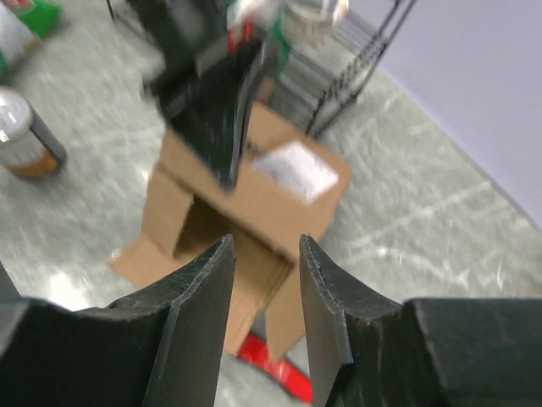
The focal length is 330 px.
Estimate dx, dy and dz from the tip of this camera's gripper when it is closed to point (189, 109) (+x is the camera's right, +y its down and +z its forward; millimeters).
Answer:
(-63, -90, 110)

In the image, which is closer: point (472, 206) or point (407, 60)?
point (472, 206)

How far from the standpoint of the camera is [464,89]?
0.578m

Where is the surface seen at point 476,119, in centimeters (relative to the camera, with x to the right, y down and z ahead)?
(35.6, -14.8, 59.0)

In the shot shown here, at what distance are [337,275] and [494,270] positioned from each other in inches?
22.57

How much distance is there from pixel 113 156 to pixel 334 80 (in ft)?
1.372

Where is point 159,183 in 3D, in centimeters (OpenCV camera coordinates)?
(-11.0, -1.7, 30.9)

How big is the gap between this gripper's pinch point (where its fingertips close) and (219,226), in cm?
27.6

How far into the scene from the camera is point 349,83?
0.644 metres

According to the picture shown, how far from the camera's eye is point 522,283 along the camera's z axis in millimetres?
546

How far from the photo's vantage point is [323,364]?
7.4cm

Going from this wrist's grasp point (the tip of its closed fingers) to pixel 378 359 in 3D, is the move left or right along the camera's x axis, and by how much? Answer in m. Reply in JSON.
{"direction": "right", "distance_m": 0.019}

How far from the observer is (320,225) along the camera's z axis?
294 millimetres

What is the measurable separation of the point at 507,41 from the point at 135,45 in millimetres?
604

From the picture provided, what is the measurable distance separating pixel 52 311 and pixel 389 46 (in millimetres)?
729

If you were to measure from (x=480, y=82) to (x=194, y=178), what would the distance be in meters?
0.518

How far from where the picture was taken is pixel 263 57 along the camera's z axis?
9.34 inches

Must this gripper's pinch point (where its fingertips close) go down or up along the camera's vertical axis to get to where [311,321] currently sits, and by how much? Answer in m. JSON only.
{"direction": "down", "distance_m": 0.018}

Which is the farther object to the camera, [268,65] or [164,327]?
[268,65]

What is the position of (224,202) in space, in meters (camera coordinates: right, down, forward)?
(-0.047, 0.000, 0.296)

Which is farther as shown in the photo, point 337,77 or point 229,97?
point 337,77

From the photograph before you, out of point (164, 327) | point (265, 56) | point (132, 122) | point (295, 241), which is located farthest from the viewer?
point (132, 122)

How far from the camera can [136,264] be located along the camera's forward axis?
338 mm

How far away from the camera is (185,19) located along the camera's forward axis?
0.230m

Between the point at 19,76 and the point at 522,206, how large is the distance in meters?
0.890

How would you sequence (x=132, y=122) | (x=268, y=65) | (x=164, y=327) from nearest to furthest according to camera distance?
(x=164, y=327) → (x=268, y=65) → (x=132, y=122)

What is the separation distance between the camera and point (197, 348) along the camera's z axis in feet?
0.282
